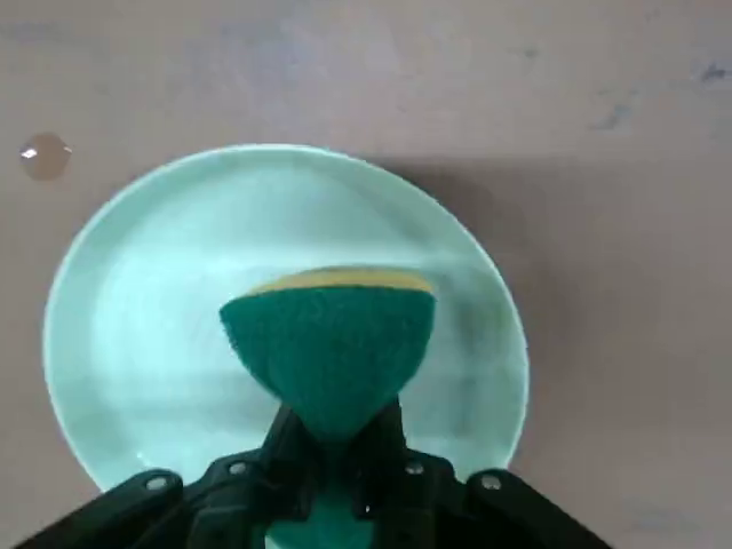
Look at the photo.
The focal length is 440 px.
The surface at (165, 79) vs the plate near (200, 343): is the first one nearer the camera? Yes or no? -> yes
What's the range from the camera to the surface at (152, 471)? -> 10.0cm
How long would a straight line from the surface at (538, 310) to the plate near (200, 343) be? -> 13.7cm
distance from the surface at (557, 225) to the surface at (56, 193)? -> 19.1cm
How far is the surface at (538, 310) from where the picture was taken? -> 17.4cm
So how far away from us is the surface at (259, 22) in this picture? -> 15.0cm
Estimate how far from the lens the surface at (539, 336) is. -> 17.7cm
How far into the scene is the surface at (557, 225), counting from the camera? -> 16.4cm
